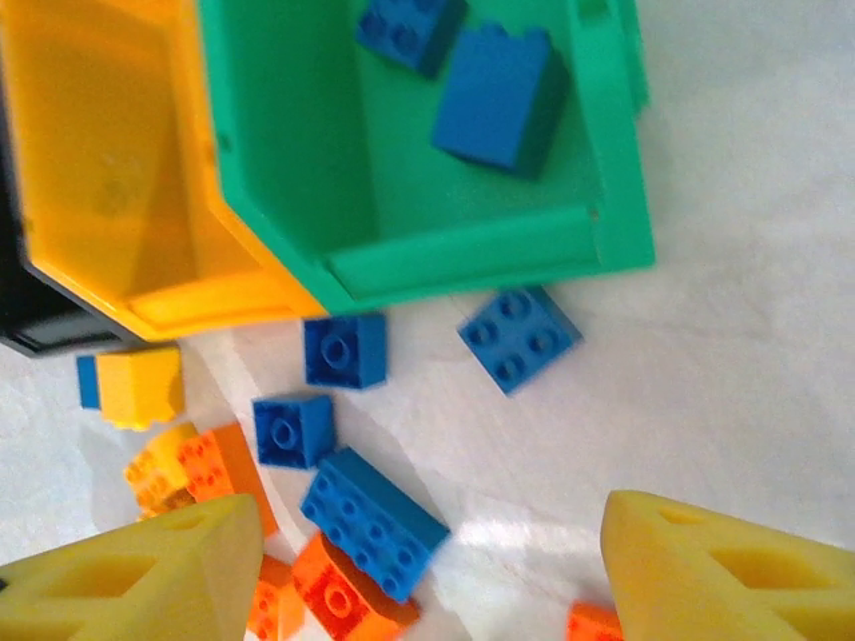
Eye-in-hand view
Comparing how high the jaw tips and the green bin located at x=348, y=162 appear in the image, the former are lower.
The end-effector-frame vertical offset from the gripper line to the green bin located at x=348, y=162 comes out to 3.7 centimeters up.
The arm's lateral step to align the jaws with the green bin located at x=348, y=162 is 3.2 centimeters left.
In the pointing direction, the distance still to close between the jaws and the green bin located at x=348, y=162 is 15.1 centimeters.
